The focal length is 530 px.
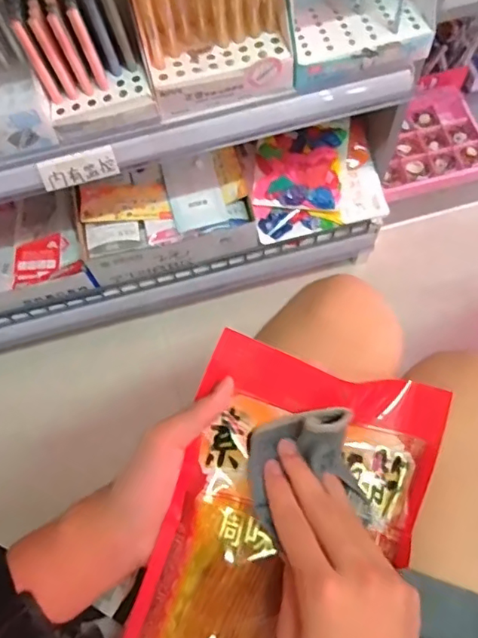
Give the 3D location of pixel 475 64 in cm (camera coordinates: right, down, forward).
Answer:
(49.4, -53.2, 109.4)

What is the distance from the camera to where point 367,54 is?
23.46 inches

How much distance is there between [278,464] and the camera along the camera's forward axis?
0.388 m

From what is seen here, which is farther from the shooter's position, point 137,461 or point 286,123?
point 286,123

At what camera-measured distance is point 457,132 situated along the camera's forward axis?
3.352 feet

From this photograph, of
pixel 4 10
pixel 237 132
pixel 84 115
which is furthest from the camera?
pixel 237 132

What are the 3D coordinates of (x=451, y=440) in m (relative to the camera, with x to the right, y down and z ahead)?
(0.160, 0.092, 0.406)

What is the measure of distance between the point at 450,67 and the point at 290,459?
0.920m

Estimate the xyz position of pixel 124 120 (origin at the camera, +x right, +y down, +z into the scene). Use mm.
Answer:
(-132, -230, 606)

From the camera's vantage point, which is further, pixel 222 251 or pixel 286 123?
pixel 222 251

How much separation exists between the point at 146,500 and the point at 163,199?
22.12 inches

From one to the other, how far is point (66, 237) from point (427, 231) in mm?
704

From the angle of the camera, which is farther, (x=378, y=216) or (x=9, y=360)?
(x=9, y=360)

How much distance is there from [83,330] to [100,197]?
12.02 inches

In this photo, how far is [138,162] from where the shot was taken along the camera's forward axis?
662 millimetres

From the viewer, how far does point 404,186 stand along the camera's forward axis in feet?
3.192

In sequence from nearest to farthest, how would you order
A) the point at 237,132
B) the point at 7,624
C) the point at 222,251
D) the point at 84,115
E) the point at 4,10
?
the point at 7,624 → the point at 4,10 → the point at 84,115 → the point at 237,132 → the point at 222,251

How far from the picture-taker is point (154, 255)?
2.717ft

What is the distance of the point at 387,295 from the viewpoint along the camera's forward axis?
1139 mm

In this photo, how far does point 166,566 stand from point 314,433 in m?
0.136

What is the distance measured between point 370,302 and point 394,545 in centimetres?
18.5

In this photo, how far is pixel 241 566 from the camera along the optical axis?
0.382 metres

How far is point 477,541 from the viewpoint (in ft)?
1.344
